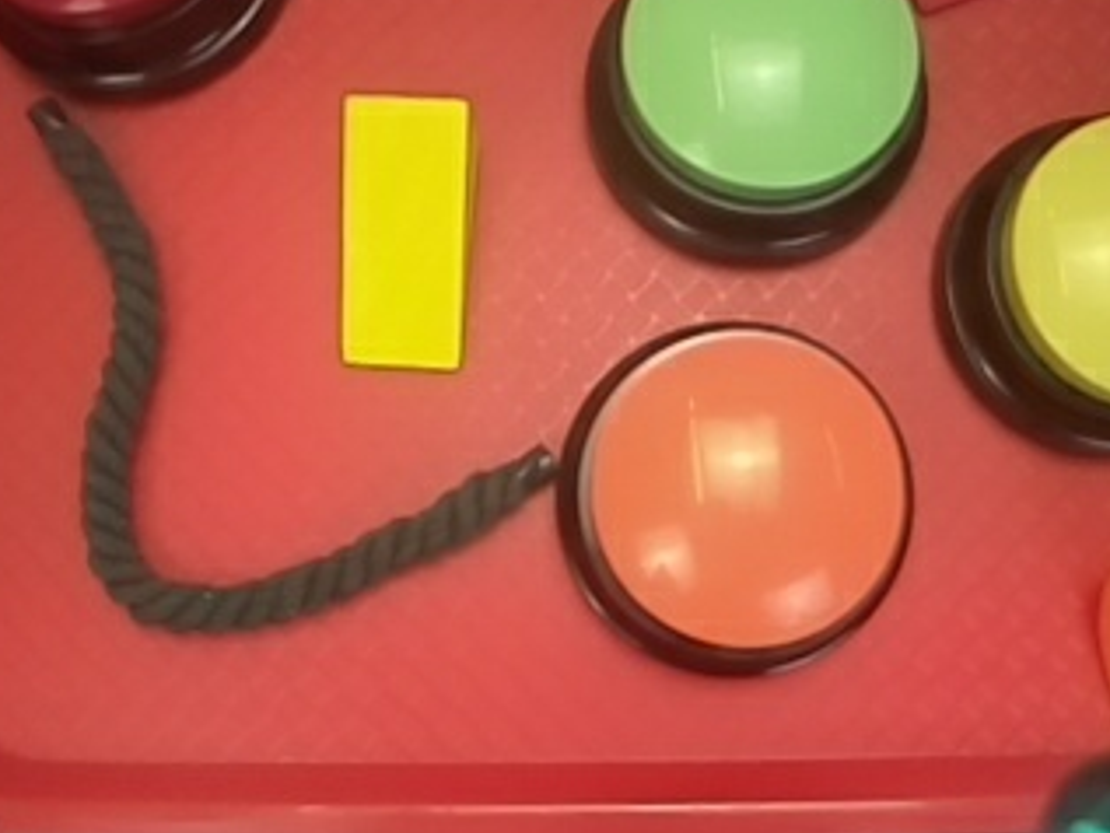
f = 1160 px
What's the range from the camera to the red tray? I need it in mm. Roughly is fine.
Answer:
About 289 mm.
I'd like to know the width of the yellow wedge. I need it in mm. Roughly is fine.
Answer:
The yellow wedge: about 31 mm.
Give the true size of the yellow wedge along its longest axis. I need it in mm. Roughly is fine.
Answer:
It measures roughly 66 mm.
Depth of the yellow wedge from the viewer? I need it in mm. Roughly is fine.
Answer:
283 mm or so.
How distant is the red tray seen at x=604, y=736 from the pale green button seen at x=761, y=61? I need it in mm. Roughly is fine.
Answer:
Just about 167 mm.
